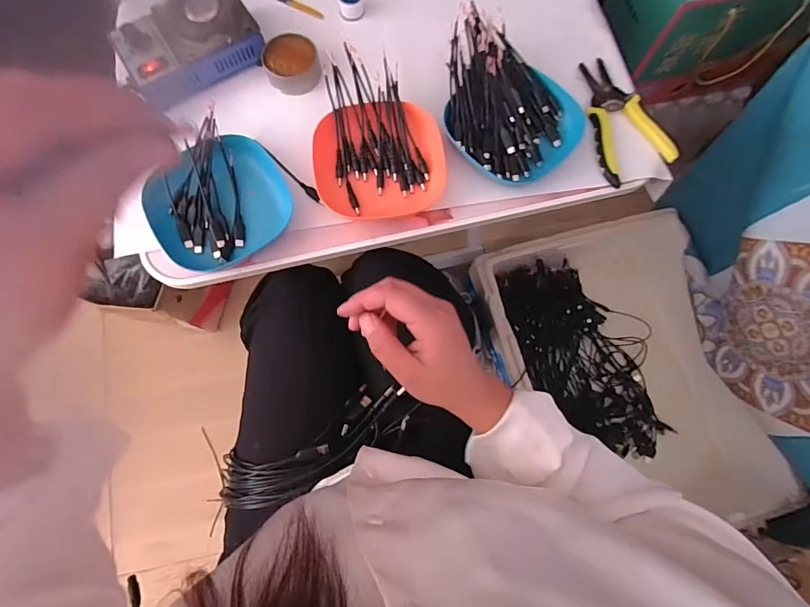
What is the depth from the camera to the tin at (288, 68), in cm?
49.9
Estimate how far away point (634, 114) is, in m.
0.49
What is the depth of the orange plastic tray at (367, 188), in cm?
47.1
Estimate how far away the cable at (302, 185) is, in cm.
47.5
